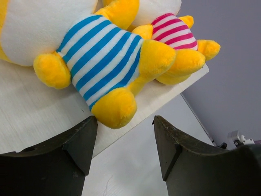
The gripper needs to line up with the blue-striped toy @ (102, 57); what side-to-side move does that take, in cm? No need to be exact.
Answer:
left by 2 cm
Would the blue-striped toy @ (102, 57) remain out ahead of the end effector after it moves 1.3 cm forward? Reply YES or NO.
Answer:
YES
